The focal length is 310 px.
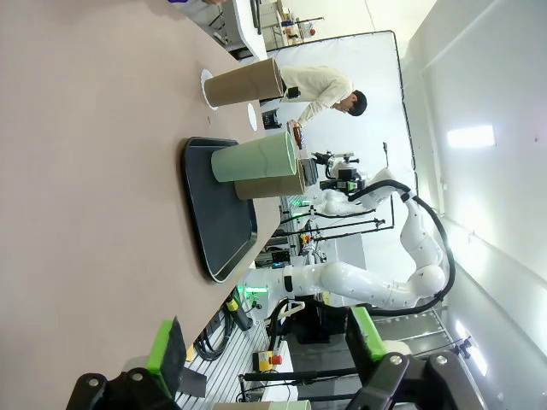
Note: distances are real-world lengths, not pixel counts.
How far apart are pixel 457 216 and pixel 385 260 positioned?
114.4cm

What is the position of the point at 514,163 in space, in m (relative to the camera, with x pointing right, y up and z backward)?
(2.344, 0.452, -2.289)

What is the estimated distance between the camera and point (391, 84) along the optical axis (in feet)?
10.64

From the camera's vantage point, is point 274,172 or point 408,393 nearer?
point 408,393

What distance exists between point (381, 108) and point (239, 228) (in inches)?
125.55

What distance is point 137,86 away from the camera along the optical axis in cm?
37.8

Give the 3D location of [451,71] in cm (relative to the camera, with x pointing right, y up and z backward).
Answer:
(223.1, 170.6, -306.7)

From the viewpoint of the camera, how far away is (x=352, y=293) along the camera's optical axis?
96.8cm

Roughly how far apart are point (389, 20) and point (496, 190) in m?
2.78

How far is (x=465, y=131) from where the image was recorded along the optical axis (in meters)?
3.08

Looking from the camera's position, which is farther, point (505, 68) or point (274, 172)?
point (505, 68)

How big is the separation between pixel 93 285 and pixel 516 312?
137.62 inches

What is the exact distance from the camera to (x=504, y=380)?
7.628 feet

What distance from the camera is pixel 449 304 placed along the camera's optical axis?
370.5cm

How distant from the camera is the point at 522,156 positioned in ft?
7.04

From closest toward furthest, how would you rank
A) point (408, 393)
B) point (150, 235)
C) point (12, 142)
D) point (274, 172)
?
1. point (408, 393)
2. point (12, 142)
3. point (150, 235)
4. point (274, 172)

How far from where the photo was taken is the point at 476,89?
2657 mm

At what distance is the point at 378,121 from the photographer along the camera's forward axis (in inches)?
132.79

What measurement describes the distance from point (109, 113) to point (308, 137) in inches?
130.25

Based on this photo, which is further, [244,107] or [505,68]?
[505,68]

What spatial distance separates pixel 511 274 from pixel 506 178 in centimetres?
98.7

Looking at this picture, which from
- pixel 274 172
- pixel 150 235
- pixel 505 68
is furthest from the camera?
pixel 505 68

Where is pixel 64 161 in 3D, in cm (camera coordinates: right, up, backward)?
(-19.0, 4.6, -24.2)
